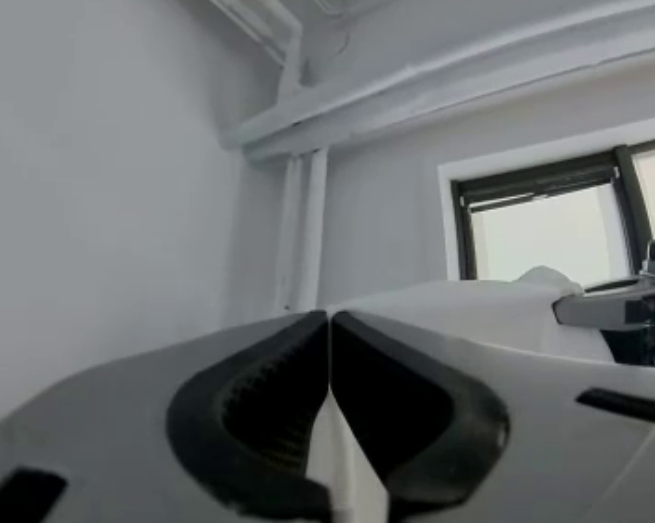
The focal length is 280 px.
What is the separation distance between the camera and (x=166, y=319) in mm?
1365

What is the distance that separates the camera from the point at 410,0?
1.378m

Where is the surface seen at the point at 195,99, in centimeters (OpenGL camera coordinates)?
(-83.0, 95.5, -141.8)

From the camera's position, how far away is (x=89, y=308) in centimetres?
106.1

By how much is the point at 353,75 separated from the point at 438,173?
67.5 cm

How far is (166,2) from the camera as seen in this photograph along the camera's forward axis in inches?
44.03

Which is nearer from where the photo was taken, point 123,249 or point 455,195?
point 123,249

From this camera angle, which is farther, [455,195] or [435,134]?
[455,195]

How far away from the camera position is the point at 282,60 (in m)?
1.612

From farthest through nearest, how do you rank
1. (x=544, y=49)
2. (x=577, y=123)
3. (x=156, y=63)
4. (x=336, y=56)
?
(x=336, y=56) > (x=156, y=63) > (x=577, y=123) > (x=544, y=49)

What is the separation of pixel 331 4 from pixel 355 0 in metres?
0.218

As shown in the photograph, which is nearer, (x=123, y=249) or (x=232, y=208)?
(x=123, y=249)

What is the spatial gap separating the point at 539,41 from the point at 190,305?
6.836 ft

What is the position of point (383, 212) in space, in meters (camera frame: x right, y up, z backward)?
(0.302, 0.257, -1.483)

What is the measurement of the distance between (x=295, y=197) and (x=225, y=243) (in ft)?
1.698

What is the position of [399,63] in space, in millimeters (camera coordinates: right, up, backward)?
(290, 744, -874)

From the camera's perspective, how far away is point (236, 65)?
5.372ft

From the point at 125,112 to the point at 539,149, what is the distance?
2126 mm

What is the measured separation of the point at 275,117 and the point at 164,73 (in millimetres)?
760

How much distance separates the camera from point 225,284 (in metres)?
1.663

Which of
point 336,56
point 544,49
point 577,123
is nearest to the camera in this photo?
point 544,49

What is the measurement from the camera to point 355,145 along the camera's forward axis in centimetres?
162.4

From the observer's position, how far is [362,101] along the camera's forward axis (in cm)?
121.0
